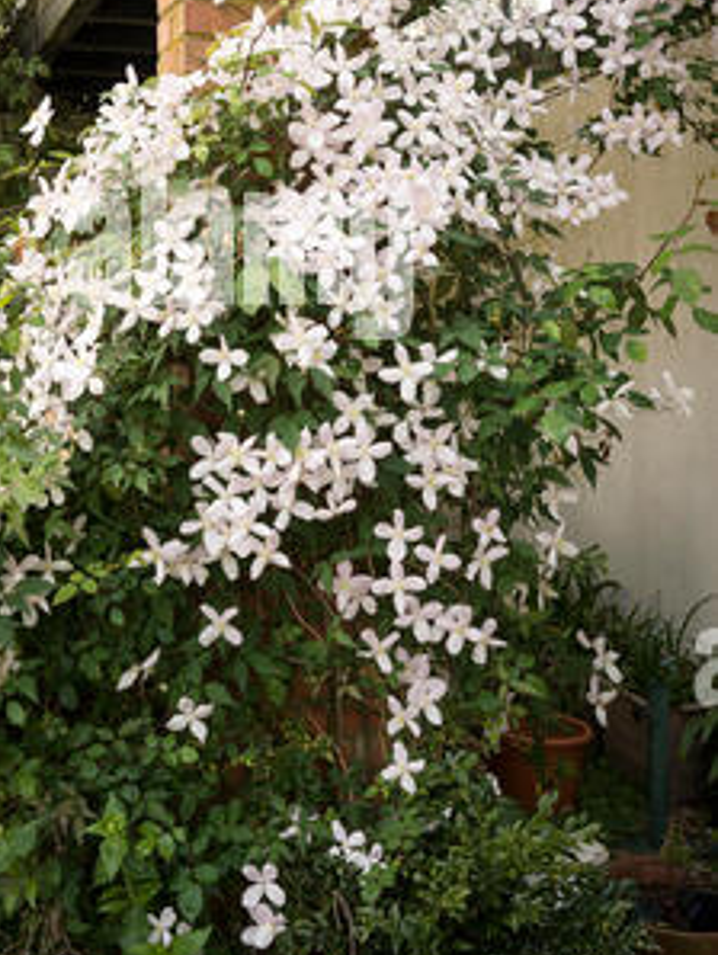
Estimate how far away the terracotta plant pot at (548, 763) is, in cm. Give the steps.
Endpoints: (492, 763), (586, 763)
True size ≈ 25.0 cm
Size in the image = 586 − 492 = 94 px
Focal length ≈ 1320 px
Depth = focal length × true size ÷ size in the image = 1320 × 25.0 ÷ 94 = 351.1 cm
